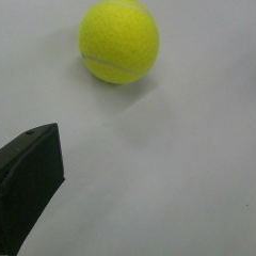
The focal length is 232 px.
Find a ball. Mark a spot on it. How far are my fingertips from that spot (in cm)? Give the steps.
Where the fingertips would meet: at (172, 132), depth ≈ 11.2 cm
Ball: at (119, 42), depth ≈ 16.2 cm
Ahead = object depth − fingertip depth = 16.2 − 11.2 = 5.0 cm
Right of the fingertips ≈ -3.2 cm
Down from the fingertips ≈ -6.2 cm
Distance = √(ahead² + right² + down²) = √(5.0² + (-3.2)² + (-6.2)²) = 8.6 cm
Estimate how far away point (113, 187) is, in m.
0.171
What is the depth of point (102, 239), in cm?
15.4
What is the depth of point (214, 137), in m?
0.223
